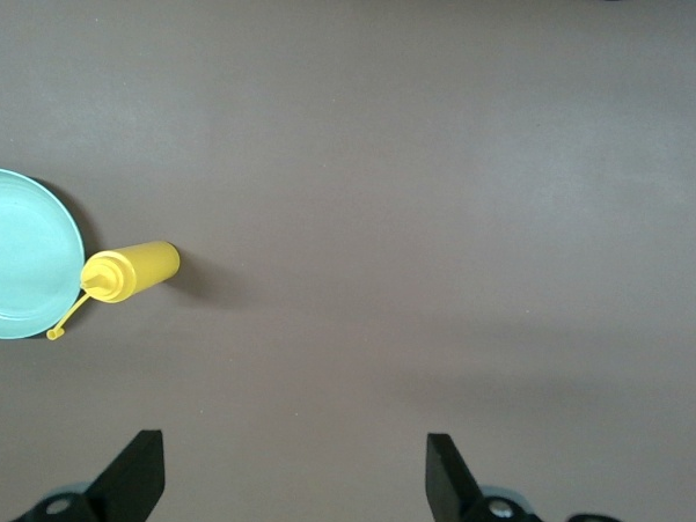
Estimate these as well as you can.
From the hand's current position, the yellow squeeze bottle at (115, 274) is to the left.
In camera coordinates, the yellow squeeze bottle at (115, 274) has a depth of three hundred ninety-seven millimetres.
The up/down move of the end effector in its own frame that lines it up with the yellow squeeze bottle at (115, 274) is thirty-seven millimetres up.
